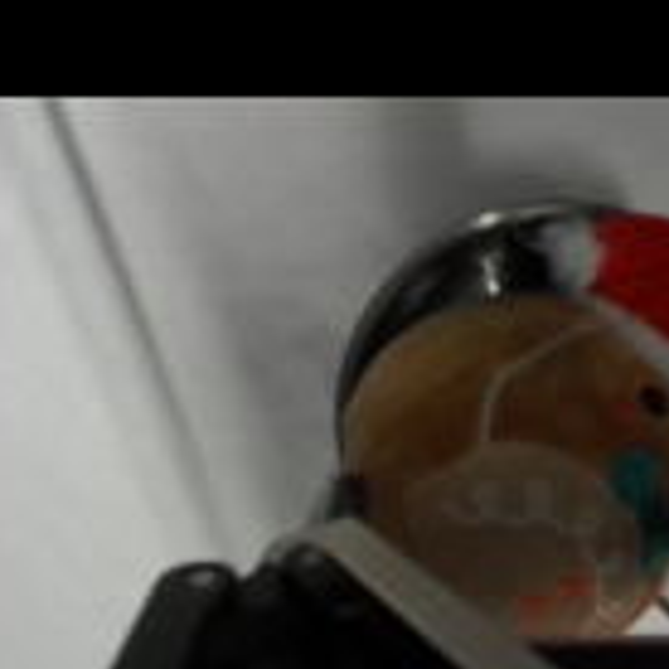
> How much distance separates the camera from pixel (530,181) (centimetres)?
21.1cm
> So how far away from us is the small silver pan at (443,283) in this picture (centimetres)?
16.2cm
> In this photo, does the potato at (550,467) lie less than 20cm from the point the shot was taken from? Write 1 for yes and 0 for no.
1
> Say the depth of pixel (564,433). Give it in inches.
4.9in
